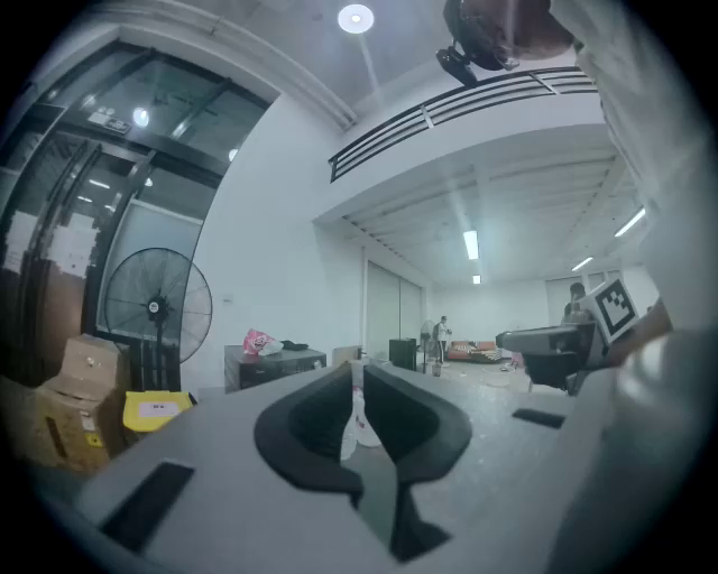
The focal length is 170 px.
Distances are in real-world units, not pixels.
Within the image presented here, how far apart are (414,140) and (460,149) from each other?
0.49 metres

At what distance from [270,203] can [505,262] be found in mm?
5298

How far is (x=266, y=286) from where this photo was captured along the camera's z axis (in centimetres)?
159.9

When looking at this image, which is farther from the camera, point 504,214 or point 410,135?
point 504,214

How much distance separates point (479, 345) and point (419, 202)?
5.53 meters

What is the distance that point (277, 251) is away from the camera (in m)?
1.72

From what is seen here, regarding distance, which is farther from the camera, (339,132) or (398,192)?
(339,132)

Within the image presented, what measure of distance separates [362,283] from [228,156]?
2.66 metres

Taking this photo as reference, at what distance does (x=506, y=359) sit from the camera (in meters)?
4.13

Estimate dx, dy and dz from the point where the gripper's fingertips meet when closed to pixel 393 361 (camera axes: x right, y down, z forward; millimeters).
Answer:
(664, 1439, 2896)

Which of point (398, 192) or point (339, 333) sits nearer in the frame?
point (398, 192)

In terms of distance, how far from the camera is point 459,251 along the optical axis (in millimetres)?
3394

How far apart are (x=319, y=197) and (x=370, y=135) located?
121.2 centimetres

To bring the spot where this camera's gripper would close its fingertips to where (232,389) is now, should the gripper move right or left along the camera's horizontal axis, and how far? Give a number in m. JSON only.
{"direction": "left", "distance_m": 0.754}

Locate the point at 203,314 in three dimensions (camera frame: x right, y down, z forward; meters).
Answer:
(-1.073, 0.218, 0.925)

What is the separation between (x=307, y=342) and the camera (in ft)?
6.29

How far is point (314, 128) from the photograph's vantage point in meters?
2.24

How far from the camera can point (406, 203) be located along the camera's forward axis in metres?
2.10

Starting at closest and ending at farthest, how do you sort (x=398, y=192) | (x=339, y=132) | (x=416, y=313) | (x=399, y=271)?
(x=398, y=192) → (x=339, y=132) → (x=399, y=271) → (x=416, y=313)

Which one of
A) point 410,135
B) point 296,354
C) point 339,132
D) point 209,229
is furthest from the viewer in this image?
point 339,132

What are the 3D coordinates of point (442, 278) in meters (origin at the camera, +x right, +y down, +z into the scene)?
(2.963, -0.167, 5.543)

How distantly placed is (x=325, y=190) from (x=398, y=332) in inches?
140.50

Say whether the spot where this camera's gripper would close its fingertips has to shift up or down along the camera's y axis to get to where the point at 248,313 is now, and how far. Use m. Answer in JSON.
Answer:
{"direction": "down", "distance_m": 0.232}

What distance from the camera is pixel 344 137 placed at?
268.9 centimetres

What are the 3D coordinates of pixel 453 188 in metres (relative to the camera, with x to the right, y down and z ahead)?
(1.160, -1.146, 1.728)

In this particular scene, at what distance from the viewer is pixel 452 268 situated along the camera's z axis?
4471 mm

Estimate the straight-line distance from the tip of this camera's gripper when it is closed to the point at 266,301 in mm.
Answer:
1746
